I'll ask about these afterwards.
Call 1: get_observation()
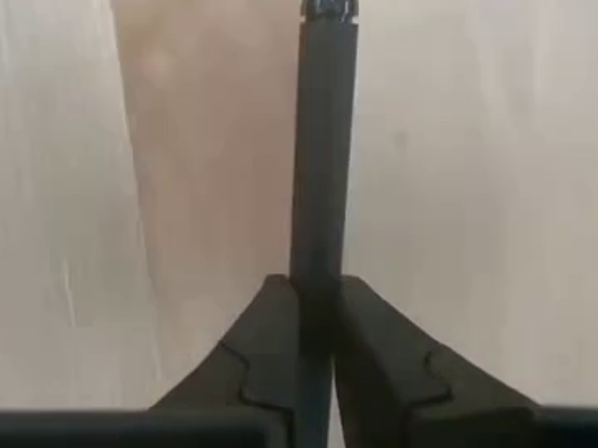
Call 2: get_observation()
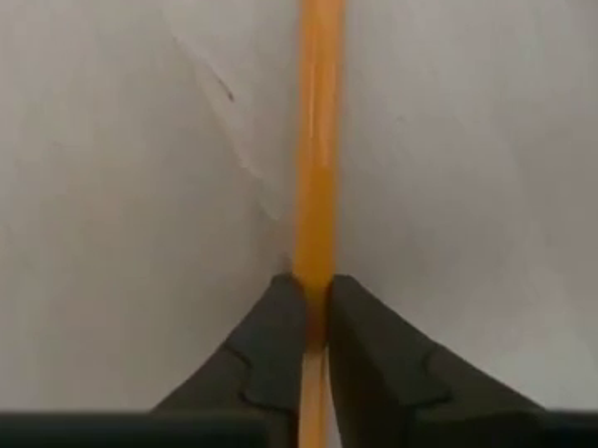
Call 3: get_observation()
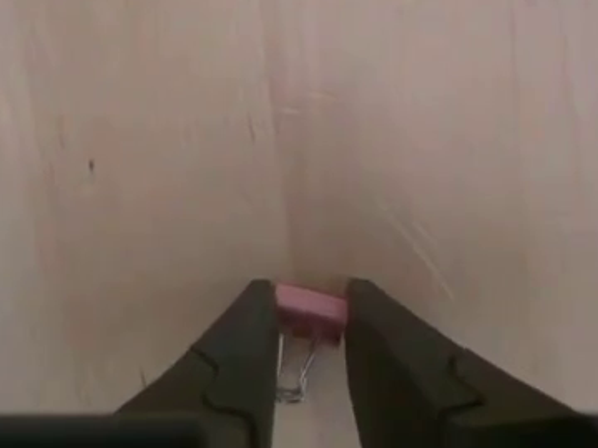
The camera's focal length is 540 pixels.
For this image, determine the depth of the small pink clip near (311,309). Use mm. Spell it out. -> One hundred millimetres
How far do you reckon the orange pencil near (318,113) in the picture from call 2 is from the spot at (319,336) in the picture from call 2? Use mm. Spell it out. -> Forty-one millimetres
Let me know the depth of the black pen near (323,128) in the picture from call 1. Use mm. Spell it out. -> Eighty-nine millimetres
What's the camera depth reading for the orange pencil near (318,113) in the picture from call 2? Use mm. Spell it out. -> Ninety-five millimetres
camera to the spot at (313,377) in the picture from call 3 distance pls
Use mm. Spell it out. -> One hundred seven millimetres
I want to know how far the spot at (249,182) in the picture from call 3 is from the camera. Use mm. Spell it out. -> Ninety-nine millimetres
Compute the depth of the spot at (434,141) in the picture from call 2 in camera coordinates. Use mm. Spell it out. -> Ninety-nine millimetres
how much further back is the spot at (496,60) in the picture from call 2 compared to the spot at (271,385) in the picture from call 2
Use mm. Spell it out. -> Thirty-two millimetres
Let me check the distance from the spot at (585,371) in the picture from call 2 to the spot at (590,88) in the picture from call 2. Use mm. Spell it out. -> Fifty-six millimetres
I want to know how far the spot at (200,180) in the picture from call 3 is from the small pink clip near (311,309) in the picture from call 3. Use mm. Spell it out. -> Thirty-two millimetres
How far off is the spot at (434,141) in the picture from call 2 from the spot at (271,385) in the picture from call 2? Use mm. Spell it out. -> Fifty-six millimetres
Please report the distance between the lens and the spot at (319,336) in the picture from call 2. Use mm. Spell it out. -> One hundred two millimetres
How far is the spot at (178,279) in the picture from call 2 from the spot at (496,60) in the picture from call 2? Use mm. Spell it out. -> Sixty-nine millimetres
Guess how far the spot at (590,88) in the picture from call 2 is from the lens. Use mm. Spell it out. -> One hundred millimetres
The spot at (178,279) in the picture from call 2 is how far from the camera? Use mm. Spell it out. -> One hundred one millimetres
